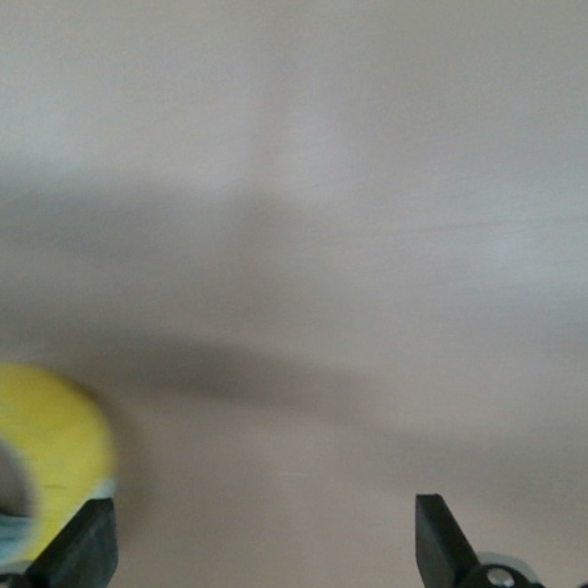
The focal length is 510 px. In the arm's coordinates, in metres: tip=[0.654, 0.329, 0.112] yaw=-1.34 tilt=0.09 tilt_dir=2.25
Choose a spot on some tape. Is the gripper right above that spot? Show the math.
Tape: pixel (54, 430)
Going straight down, the gripper lands at: (294, 400)
Gap right in the picture ≈ -0.112 m
Gap up in the picture ≈ -0.004 m
Picture right, in the arm's axes = (cos(yaw), sin(yaw)) = (cos(-1.34), sin(-1.34)) = (0.229, -0.973)
Picture up, in the arm's axes = (-sin(yaw), cos(yaw)) = (0.973, 0.229)
Move = gap right * picture right + gap up * picture up = -0.112 * (0.229, -0.973) + (-0.004) * (0.973, 0.229) = (-0.030, 0.108) m
Goal = tip + move = (0.654, 0.329) + (-0.030, 0.108) = (0.624, 0.437) m
Length of the move = sqrt((-0.030)^2 + 0.108^2) = 0.112 m
Lined up (within 0.02 m)? 0.112 >= 0.02, so no
